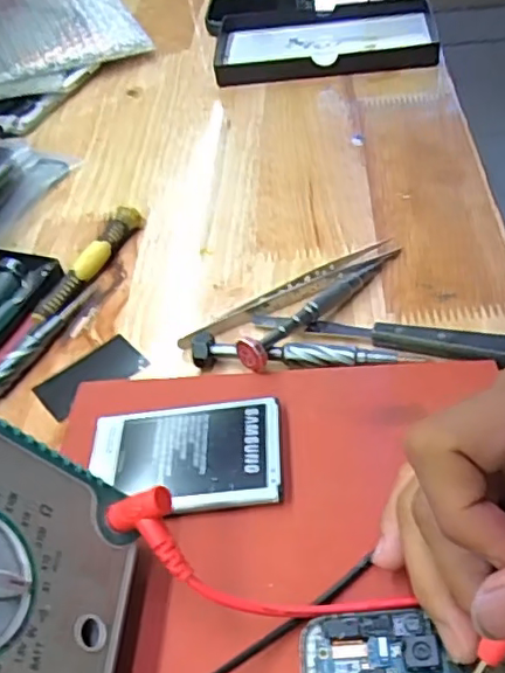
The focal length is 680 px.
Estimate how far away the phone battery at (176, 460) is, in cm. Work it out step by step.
Endpoints: (89, 470), (281, 448)
Real size ~ 8.1 cm
Size in the image = sqrt((281 - 89)**2 + (470 - 448)**2) = 193 px
Depth = focal length * real size / size in the image = 680 * 8.1 / 193 = 28.5 cm
